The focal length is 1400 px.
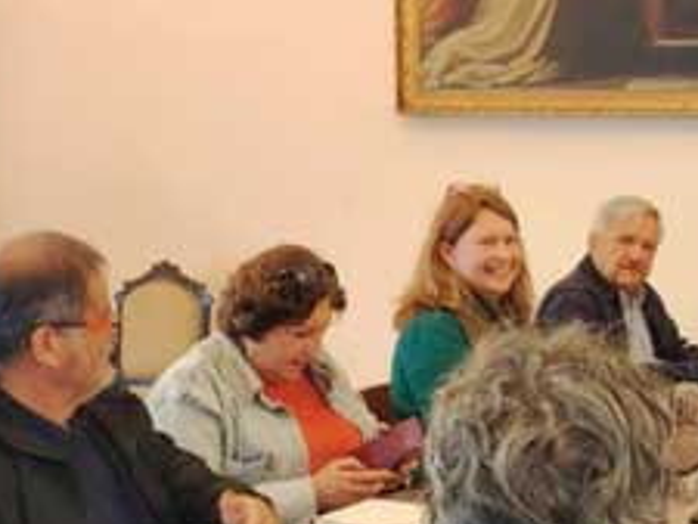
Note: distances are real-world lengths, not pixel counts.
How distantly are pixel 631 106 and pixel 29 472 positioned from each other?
9.78ft

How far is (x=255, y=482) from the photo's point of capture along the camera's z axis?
2619 millimetres

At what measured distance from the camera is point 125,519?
2.16 meters

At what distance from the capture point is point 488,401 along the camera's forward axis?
1.08 metres

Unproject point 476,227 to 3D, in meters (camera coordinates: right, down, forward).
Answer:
(0.30, -0.08, 3.31)

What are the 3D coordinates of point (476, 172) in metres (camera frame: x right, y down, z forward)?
(0.45, -0.32, 4.88)

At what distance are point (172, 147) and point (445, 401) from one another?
443cm

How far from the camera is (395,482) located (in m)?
2.49

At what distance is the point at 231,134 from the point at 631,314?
216 cm

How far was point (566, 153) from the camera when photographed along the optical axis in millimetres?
4694

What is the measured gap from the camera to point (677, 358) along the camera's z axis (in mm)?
3749

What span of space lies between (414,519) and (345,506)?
0.18 m

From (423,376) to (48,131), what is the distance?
9.71 feet

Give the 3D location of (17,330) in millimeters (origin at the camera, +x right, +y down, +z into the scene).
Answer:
(-426, 88, 1938)

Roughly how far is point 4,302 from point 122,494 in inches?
15.4

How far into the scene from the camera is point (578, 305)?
11.3 feet

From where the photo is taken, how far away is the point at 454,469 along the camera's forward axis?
3.52 feet

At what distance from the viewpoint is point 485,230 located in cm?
330
